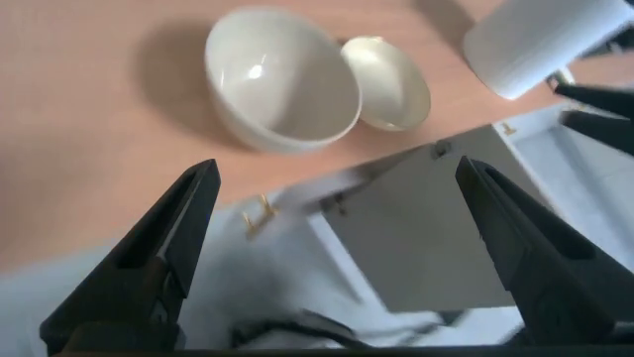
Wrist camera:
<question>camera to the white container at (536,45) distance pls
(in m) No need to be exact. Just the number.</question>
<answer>0.49</answer>
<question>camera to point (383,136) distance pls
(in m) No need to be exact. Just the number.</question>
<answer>0.38</answer>
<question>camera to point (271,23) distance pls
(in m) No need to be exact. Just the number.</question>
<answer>0.31</answer>
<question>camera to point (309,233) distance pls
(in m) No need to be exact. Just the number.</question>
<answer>1.14</answer>
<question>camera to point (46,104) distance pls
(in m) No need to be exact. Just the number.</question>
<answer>0.24</answer>
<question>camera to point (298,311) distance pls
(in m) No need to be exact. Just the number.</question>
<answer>1.03</answer>
